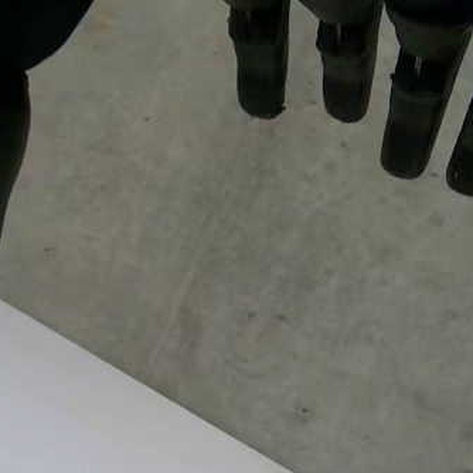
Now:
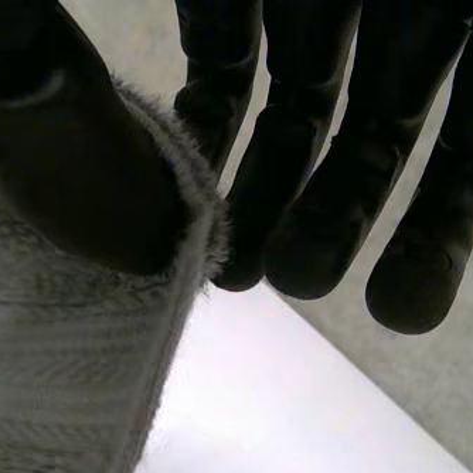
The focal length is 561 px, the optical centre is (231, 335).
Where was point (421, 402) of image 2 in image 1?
out of view
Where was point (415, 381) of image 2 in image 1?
[335, 463]
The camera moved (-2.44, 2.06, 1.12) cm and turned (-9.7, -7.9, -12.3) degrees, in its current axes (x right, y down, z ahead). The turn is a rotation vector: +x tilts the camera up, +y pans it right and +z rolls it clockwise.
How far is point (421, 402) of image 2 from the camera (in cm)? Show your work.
Match in image 1: out of view, so can't triangulate
Estimated depth: about 67.6 cm
